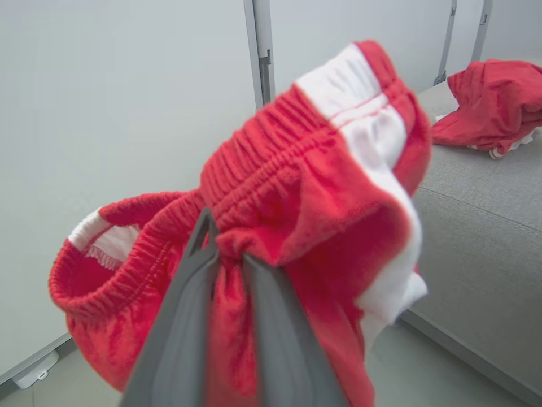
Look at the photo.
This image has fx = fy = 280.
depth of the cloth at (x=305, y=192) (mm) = 63
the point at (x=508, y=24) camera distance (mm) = 1151
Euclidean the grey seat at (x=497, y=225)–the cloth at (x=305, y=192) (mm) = 408
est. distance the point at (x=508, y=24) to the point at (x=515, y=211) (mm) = 1266
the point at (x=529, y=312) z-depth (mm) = 357
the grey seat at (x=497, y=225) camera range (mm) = 367
